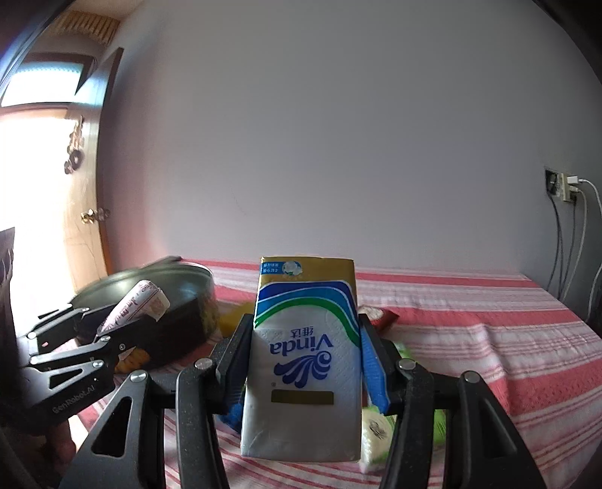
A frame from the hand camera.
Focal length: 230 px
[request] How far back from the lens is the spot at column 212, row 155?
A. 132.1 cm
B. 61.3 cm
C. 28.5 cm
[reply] B.
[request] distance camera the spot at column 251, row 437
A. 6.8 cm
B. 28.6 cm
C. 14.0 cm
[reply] A.
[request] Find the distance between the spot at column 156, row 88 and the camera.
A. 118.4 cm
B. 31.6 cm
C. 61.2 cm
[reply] C.
